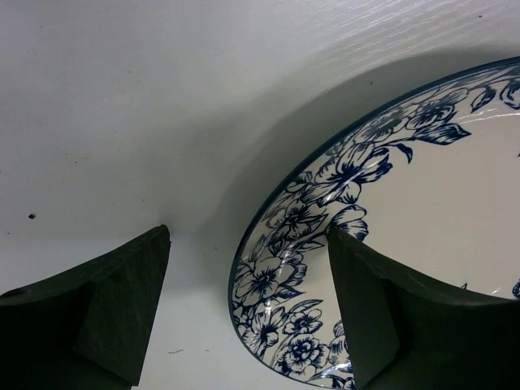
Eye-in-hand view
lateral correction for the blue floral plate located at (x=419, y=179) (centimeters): 7.6 to the right
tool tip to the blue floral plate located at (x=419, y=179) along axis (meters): 0.012
